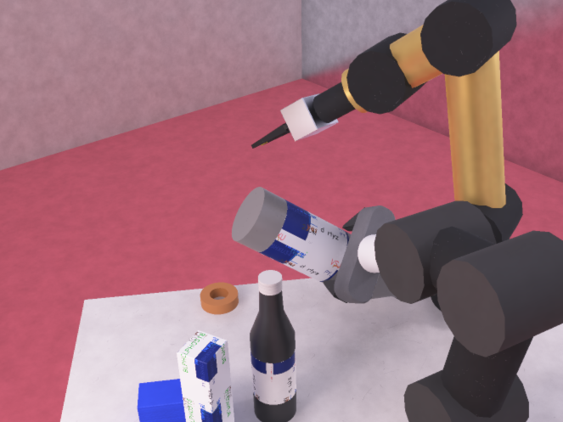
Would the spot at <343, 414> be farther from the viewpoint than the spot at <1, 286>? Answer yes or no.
no

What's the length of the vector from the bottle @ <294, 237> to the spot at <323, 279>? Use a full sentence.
The actual distance between the bottle @ <294, 237> and the spot at <323, 279> is close to 9.6 cm.

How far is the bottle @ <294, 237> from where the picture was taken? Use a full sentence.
The bottle @ <294, 237> sits 98.3 cm from the camera.

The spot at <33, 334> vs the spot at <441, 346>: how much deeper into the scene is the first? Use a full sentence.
Taking the spot at <441, 346> as the reference, the spot at <33, 334> is farther away by 127.6 cm.

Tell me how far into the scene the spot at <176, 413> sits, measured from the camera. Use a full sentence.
The spot at <176, 413> is at a depth of 90.9 cm.

